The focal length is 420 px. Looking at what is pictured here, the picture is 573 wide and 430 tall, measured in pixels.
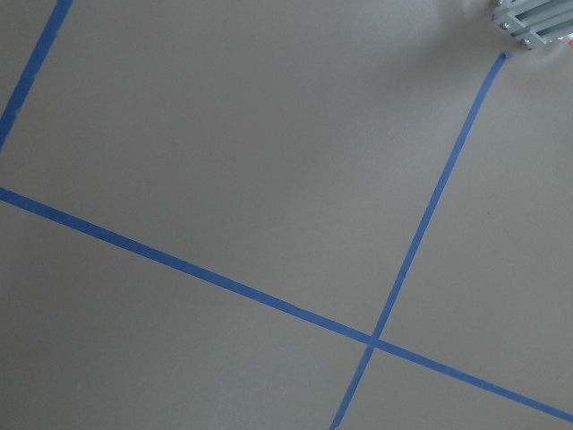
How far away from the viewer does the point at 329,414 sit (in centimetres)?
44.8

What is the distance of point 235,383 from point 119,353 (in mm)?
115

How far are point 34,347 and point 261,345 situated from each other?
20.2 centimetres

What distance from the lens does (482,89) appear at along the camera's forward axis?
45.9 centimetres

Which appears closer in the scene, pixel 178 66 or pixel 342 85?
pixel 178 66

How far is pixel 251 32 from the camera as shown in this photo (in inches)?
15.06

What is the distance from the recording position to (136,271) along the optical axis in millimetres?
376

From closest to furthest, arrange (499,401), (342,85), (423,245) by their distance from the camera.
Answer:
(342,85) < (423,245) < (499,401)

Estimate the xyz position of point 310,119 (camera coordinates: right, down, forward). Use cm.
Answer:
(2.3, -9.6, 40.7)

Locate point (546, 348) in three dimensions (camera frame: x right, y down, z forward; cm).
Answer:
(33.0, 16.6, 52.8)

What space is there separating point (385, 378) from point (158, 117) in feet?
1.183

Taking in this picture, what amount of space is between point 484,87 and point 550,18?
0.278 ft

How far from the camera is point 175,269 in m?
0.386

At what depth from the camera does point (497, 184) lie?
0.479 metres

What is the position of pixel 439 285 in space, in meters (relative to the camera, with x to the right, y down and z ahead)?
(0.172, 0.077, 0.471)

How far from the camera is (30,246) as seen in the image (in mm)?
350

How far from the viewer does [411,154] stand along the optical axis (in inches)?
17.43

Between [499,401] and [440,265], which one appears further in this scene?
[499,401]

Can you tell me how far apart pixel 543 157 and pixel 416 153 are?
6.84 inches

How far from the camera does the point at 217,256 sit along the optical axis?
1.298 feet

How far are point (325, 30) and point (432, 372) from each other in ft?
1.281

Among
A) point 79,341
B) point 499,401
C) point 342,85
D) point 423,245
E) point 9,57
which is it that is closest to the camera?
point 9,57

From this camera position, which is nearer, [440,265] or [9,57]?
[9,57]
